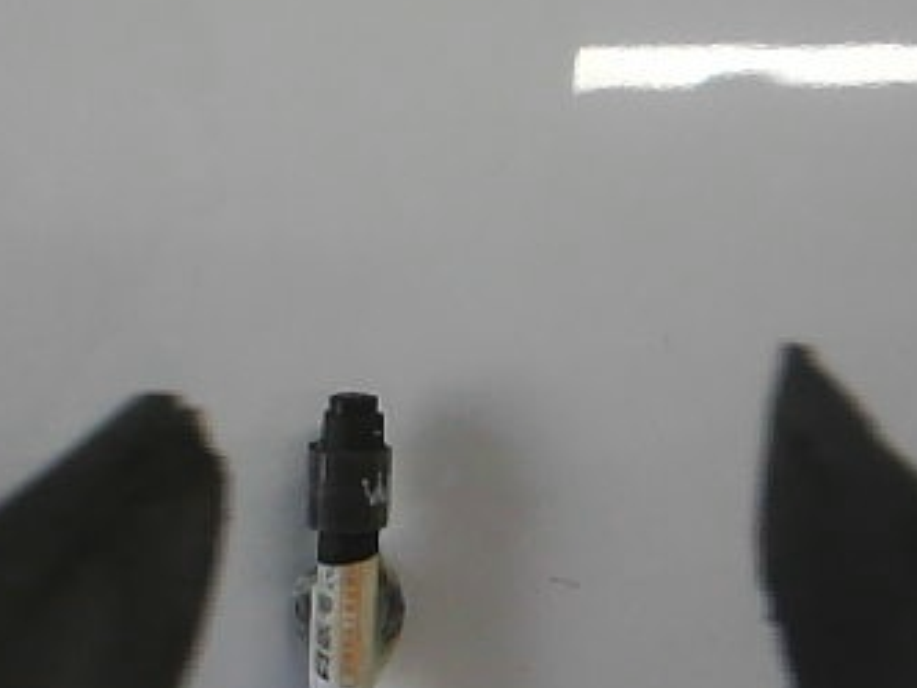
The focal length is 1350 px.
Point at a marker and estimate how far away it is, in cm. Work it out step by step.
Location: (346, 462)
Endpoints: (310, 616), (377, 619)
Apparent size = sqrt((377 - 310)^2 + (619 - 616)^2) = 67 px
Actual size ≈ 1.7 cm
Distance = focal length * actual size / apparent size = 1350 * 1.7 / 67 = 34.3 cm
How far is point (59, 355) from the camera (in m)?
0.373
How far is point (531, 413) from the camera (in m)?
0.375
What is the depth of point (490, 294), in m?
0.374
